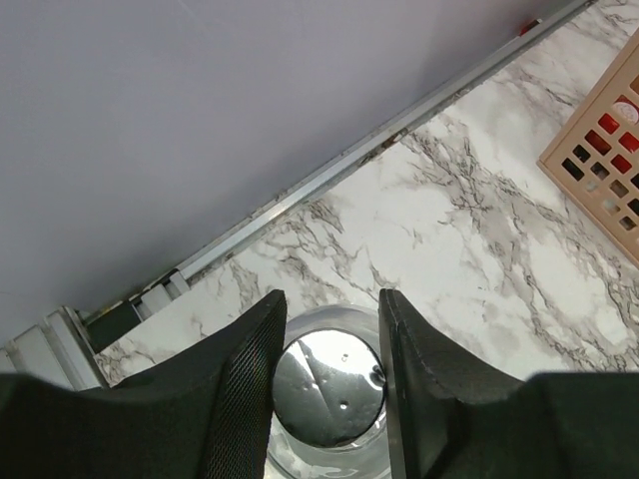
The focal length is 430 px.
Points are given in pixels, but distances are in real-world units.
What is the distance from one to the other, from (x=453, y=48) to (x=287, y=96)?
0.690ft

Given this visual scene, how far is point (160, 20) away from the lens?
232 mm

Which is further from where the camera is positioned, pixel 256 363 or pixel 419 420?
pixel 256 363

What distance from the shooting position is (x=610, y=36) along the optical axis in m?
0.444

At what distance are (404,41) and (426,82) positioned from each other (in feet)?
0.284

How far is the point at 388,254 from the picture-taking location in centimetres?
37.6

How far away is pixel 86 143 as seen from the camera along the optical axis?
0.262 meters

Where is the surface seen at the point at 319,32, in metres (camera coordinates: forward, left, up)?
(0.307, 0.000, 0.146)

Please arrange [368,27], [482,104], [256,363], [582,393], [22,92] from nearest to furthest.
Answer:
[582,393] < [256,363] < [22,92] < [368,27] < [482,104]

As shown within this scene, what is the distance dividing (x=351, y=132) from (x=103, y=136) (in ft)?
0.772

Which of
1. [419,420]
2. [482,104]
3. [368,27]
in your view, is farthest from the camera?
[482,104]

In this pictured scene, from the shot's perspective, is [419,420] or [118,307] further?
[118,307]

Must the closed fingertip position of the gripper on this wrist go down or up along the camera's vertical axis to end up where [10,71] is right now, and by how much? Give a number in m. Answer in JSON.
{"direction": "up", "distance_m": 0.098}

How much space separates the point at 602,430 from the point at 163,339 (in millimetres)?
373

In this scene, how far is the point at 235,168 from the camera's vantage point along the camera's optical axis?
367mm

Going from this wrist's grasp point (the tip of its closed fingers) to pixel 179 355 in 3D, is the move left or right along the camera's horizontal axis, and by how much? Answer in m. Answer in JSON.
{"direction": "left", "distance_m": 0.033}

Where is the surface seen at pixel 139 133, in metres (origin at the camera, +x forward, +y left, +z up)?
(0.280, 0.112, 0.067)

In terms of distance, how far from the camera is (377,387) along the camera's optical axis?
0.105 metres

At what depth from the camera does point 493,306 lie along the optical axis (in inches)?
13.86

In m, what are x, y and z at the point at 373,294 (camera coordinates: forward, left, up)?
(0.364, -0.047, -0.047)

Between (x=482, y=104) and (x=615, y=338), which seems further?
(x=482, y=104)

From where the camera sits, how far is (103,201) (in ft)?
1.001

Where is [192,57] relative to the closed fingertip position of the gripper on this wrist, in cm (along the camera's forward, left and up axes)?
(11.1, 7.9, 12.7)

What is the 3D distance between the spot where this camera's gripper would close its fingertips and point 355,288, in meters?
0.221

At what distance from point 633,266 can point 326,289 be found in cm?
26.8

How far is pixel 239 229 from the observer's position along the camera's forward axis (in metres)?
0.407

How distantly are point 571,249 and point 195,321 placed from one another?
0.331 meters
